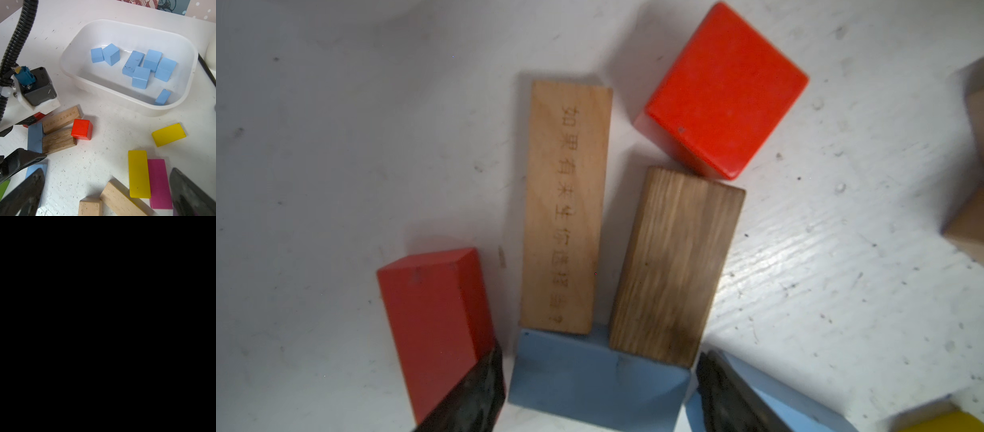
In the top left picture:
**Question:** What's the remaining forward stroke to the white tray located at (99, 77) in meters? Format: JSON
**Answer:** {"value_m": 0.232}

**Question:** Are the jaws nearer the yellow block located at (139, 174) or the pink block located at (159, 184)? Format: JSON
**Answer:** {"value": "yellow block"}

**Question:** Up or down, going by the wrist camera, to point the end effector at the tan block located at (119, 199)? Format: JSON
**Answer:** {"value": "down"}

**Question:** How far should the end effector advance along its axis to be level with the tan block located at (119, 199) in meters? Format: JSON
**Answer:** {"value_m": 0.043}

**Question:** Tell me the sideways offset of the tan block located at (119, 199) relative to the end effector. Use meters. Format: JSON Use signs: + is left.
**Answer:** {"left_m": -0.017}

